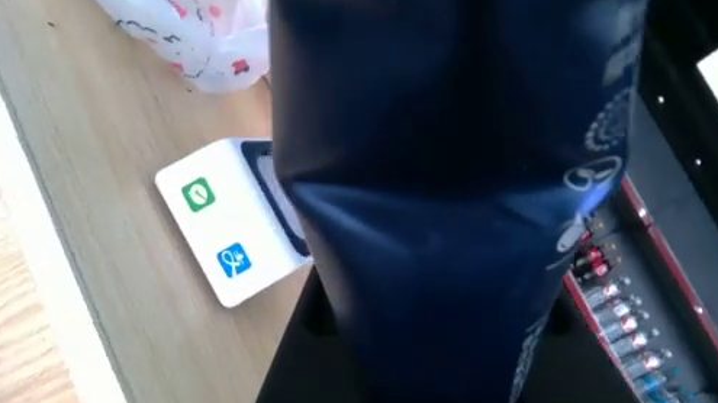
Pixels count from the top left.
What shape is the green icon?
The green icon is square.

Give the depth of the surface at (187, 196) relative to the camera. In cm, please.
Roughly 29.7 cm

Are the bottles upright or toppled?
Upright

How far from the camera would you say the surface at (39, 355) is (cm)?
Roughly 22.0 cm

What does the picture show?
A shiny dark blue package is held close to the camera above a wooden counter with a white device and a patterned plastic bag, with rows of bottles on a shelf at the right.

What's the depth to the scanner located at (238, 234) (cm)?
Roughly 29.4 cm

